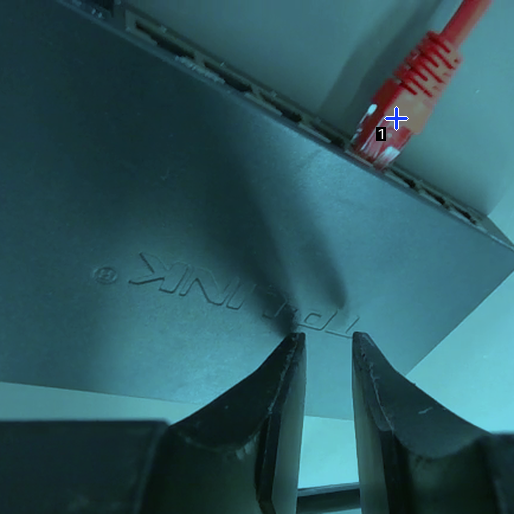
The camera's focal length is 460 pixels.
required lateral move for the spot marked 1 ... Right.
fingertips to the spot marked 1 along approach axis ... 2.9 cm.
